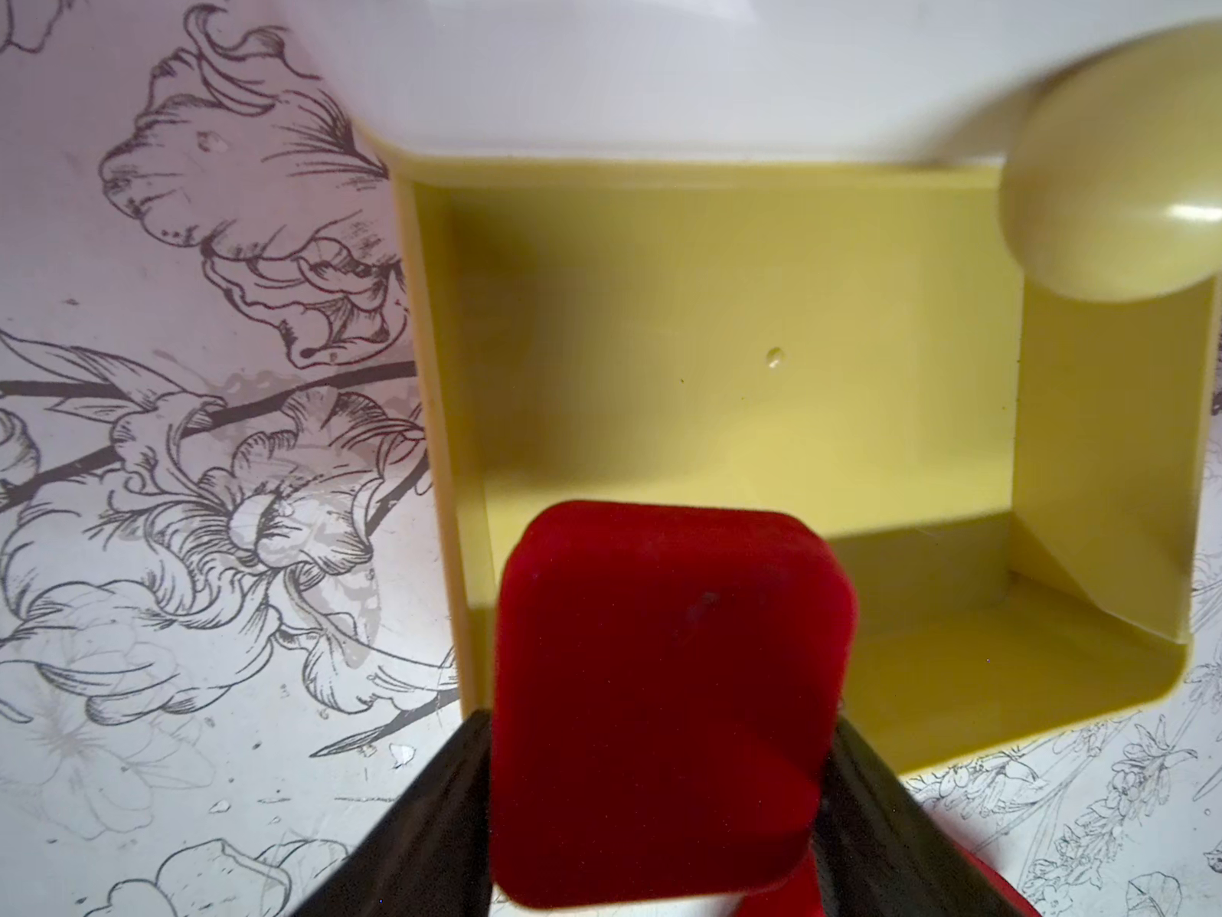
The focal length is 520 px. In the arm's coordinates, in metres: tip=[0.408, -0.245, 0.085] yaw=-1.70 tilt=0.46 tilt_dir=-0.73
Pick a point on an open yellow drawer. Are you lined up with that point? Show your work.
Open yellow drawer: at (1102, 443)
Going straight down, the gripper lands at: (660, 740)
Gap right in the image ≈ 0.148 m
Gap up in the image ≈ 0.045 m
Image right, in the arm's axes = (cos(yaw), sin(yaw)) = (cos(-1.70), sin(-1.70)) = (-0.129, -0.992)
Image up, in the arm's axes = (-sin(yaw), cos(yaw)) = (0.992, -0.129)
Move = gap right * image right + gap up * image up = 0.148 * (-0.129, -0.992) + 0.045 * (0.992, -0.129) = (0.026, -0.153) m
New position = tip + move = (0.408, -0.245) + (0.026, -0.153) = (0.434, -0.398) m
Distance to move = sqrt(0.026^2 + (-0.153)^2) = 0.155 m
Lined up (within 0.02 m)? 0.155 >= 0.02, so no
